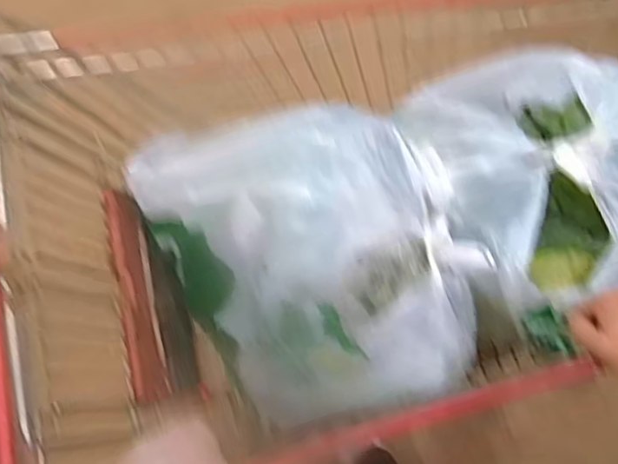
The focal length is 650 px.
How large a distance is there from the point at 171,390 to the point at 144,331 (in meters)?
0.080

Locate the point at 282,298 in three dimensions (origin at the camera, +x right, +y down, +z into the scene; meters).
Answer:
(-0.026, 0.067, 0.653)

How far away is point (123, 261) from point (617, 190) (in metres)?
0.577

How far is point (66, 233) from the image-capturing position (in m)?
0.703

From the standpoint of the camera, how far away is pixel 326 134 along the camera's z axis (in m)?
0.688

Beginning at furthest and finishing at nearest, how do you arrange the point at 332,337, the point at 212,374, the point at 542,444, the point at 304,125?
the point at 542,444 > the point at 212,374 > the point at 304,125 > the point at 332,337

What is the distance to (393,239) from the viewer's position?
0.683 m

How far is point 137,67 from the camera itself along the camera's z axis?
2.476ft

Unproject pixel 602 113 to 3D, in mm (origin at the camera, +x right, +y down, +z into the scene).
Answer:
(326, -132, 704)

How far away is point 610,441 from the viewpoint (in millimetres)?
1247

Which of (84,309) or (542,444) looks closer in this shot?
(84,309)

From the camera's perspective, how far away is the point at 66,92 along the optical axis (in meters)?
0.808

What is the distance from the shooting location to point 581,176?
71.4cm

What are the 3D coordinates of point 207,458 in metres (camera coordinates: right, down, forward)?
(-0.085, 0.190, 0.547)

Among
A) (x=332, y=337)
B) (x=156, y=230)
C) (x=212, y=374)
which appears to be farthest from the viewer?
(x=212, y=374)

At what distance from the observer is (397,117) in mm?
904

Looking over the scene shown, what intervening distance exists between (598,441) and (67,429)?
1018 millimetres

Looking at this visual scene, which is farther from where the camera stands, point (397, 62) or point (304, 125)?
point (397, 62)

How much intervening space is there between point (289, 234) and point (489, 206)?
0.995 feet

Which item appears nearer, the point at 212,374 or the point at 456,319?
the point at 456,319

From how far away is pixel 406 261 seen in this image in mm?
699

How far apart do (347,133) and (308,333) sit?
21.7cm

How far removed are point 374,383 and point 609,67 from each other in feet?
1.435
